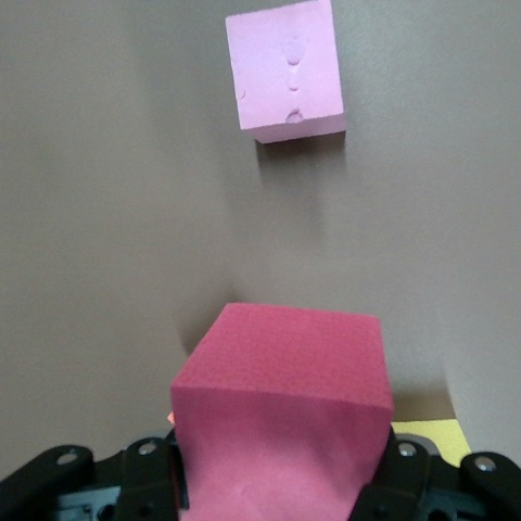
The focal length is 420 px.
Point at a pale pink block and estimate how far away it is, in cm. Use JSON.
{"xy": [286, 71], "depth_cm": 23.4}
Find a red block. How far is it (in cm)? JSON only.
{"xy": [281, 418], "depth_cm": 11.3}
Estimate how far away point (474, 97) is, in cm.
28.3
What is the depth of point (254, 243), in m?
0.312
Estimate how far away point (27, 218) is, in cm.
32.2
